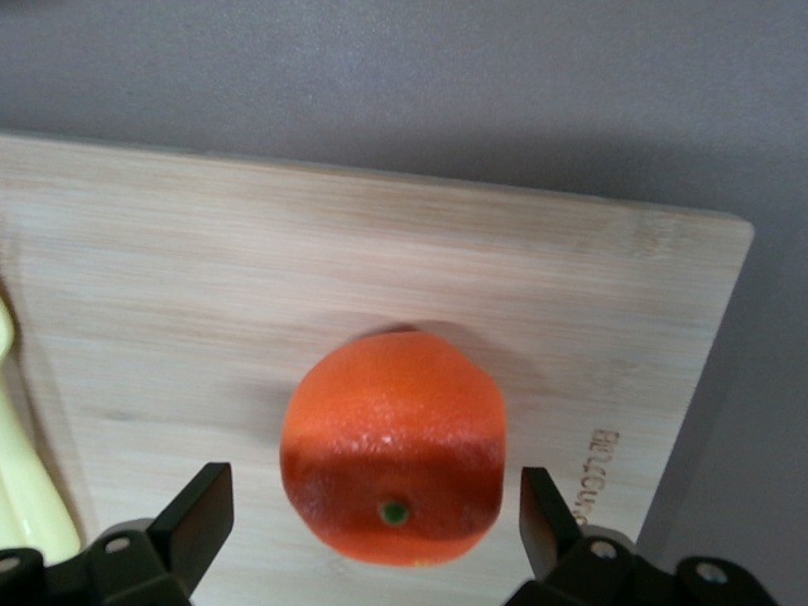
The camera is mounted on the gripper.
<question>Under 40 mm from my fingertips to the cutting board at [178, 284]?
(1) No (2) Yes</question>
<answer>1</answer>
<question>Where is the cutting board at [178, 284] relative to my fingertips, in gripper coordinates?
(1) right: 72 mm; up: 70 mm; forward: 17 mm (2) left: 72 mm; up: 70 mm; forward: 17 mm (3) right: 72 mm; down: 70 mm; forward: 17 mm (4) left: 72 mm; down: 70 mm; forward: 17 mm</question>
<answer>2</answer>
